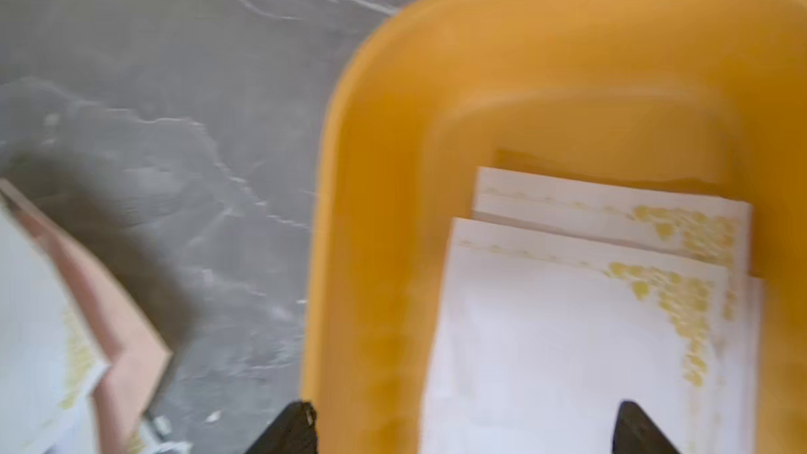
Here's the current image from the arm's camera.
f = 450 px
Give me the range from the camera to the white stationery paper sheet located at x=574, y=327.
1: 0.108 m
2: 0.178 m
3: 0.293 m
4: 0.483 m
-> 2
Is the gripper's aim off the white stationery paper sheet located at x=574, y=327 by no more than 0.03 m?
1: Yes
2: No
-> 2
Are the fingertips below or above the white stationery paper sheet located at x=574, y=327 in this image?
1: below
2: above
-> 1
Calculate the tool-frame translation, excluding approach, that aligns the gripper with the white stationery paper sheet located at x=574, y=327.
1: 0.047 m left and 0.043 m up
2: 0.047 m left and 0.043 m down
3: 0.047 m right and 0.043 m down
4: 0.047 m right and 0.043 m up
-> 3
